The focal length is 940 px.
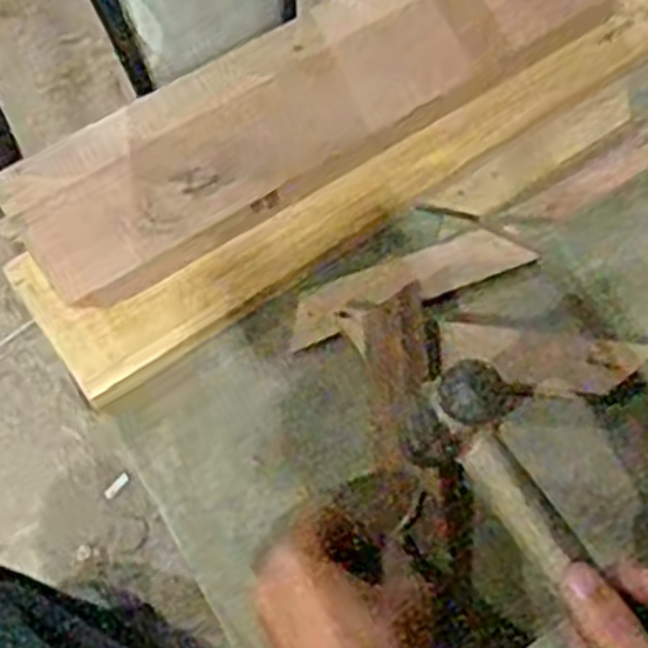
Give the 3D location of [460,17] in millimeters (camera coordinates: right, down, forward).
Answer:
(92, -207, 630)

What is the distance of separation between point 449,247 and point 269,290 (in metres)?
0.12

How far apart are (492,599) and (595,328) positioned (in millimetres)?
177

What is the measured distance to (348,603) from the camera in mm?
411

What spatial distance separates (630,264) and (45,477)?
61.8 cm

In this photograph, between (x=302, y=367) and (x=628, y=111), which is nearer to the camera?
(x=302, y=367)

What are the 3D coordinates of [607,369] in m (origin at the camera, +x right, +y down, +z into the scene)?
(0.159, 0.026, 0.536)

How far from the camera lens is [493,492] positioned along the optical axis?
40.4 centimetres

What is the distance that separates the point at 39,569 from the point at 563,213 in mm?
601

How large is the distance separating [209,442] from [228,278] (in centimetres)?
10.0

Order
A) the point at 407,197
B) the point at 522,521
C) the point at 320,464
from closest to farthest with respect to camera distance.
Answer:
the point at 522,521, the point at 320,464, the point at 407,197

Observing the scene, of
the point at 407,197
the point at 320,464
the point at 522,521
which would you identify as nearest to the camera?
the point at 522,521

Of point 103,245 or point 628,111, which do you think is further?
point 628,111

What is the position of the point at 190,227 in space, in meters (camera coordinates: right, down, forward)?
(-0.079, -0.057, 0.554)

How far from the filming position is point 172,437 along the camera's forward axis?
52.7cm

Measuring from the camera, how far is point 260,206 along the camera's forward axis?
1.862 feet

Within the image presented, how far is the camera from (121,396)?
1.742 feet

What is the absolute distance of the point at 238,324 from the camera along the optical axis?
55.9 centimetres

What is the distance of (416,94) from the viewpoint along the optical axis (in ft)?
1.99

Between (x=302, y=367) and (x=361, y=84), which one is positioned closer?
(x=302, y=367)

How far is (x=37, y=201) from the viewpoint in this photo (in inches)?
21.35

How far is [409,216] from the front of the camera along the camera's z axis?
0.59 m

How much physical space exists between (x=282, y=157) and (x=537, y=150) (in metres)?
0.17
